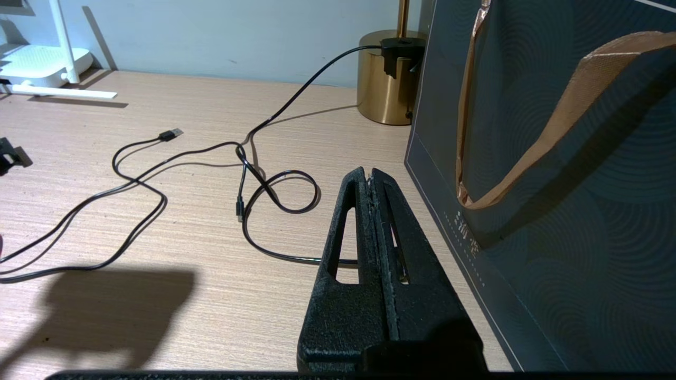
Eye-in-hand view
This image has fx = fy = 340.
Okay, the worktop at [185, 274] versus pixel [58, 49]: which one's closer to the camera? The worktop at [185, 274].
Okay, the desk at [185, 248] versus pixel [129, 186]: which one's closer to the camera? The desk at [185, 248].
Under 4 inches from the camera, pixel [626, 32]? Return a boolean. False
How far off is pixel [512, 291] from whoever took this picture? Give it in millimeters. 263 millimeters.
